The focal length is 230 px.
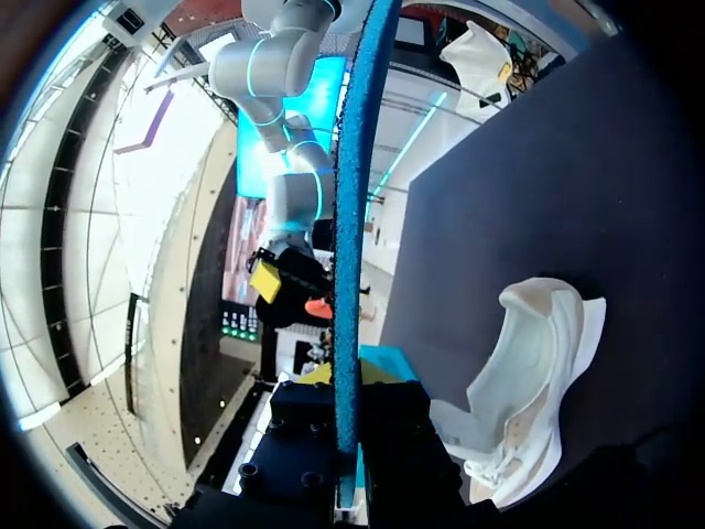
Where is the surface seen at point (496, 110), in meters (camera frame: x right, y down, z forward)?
(0.797, -0.871, 0.864)

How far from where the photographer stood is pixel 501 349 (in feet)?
0.634

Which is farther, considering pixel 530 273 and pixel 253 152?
pixel 253 152

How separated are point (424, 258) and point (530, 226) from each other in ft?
1.413

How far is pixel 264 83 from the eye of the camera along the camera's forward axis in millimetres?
275

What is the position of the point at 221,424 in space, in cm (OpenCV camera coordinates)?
(-403.8, 485.9, 529.4)

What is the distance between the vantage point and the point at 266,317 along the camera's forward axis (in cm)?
31.1

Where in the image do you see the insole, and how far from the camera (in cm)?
[350, 219], 5.0 cm

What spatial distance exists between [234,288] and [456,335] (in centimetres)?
735.8

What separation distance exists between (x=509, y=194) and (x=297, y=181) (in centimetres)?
37.8

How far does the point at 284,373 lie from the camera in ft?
23.679

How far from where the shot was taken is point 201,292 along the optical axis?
5.346 metres

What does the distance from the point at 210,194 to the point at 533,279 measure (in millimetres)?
6510

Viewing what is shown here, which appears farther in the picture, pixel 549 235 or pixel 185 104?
pixel 185 104

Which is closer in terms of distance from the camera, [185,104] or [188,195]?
[185,104]

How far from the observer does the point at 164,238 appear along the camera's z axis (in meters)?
4.206

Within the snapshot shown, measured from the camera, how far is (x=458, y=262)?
0.478 meters

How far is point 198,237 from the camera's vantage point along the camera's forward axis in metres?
4.991

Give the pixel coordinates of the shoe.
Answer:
(529, 386)
